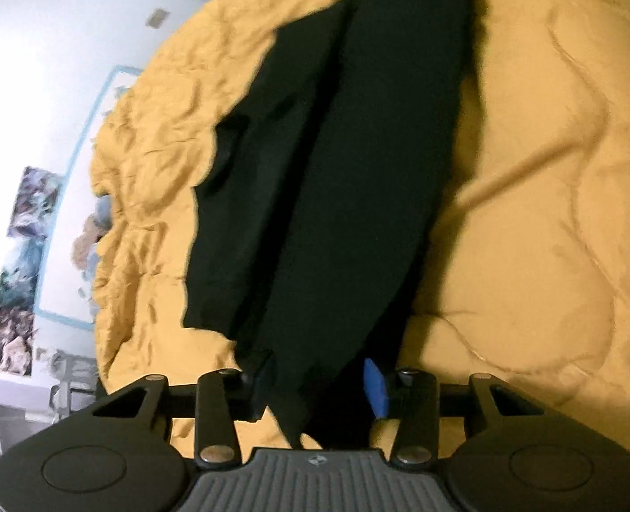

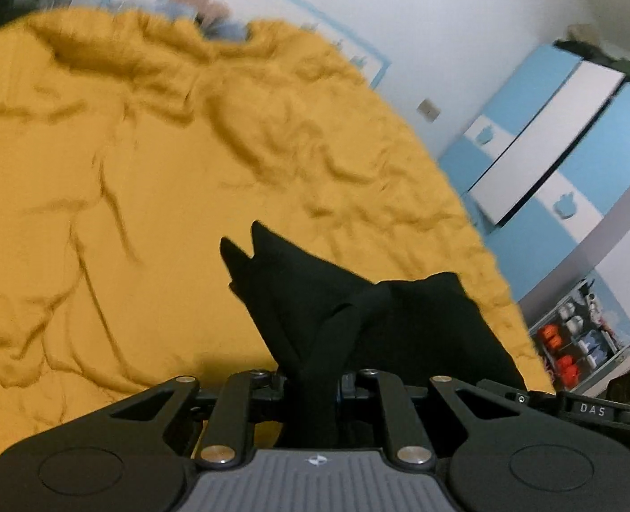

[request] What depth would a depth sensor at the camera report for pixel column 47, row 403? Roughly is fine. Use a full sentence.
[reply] The distance between the camera and pixel column 47, row 403 comes out to 14 centimeters.
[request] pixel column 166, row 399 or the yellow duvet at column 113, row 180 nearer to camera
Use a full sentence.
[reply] Of the two, pixel column 166, row 399 and the yellow duvet at column 113, row 180, the one nearest the camera is pixel column 166, row 399.
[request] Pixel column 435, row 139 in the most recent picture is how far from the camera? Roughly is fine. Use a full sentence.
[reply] The range from the camera to pixel column 435, row 139 in the most recent picture is 227 centimeters.
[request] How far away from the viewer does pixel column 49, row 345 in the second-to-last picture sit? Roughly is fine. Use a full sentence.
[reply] Relative to the camera, pixel column 49, row 345 in the second-to-last picture sits at a depth of 160 centimeters.
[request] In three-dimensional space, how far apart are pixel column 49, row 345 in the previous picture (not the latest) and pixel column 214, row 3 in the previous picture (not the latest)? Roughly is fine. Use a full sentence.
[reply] Measured in 3D, the distance from pixel column 49, row 345 in the previous picture (not the latest) to pixel column 214, row 3 in the previous picture (not the latest) is 212 centimeters.
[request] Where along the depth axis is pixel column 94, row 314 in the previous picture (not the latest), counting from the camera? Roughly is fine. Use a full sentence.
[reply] In camera coordinates, pixel column 94, row 314 in the previous picture (not the latest) has a depth of 175 centimeters.
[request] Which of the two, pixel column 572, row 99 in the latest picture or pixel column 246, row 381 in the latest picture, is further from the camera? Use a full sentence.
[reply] Comparing pixel column 246, row 381 in the latest picture and pixel column 572, row 99 in the latest picture, the more distant object is pixel column 572, row 99 in the latest picture.
